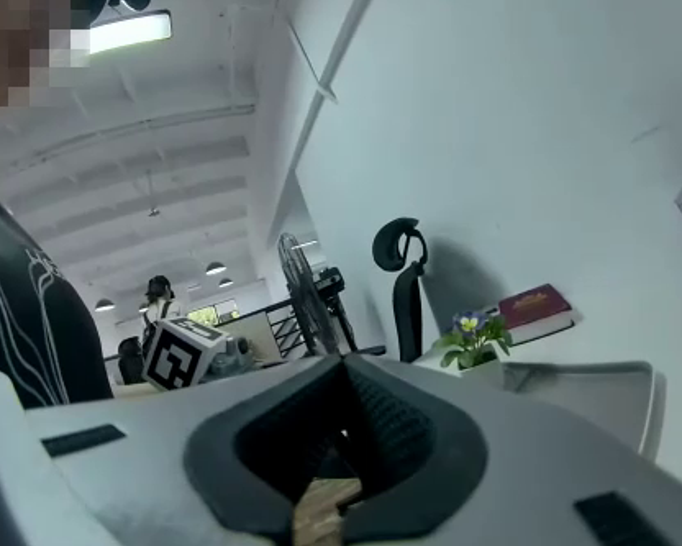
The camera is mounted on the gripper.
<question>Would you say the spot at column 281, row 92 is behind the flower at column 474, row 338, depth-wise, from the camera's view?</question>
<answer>Yep.</answer>
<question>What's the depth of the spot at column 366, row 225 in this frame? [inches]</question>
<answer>Approximately 52.9 in.</answer>
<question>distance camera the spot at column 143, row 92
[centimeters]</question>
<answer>Approximately 175.5 cm.</answer>
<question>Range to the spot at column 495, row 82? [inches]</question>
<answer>Approximately 18.8 in.</answer>
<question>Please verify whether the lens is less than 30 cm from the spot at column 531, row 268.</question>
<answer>Nope.</answer>
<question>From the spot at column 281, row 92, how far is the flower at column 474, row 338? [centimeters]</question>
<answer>Approximately 218.4 cm.</answer>
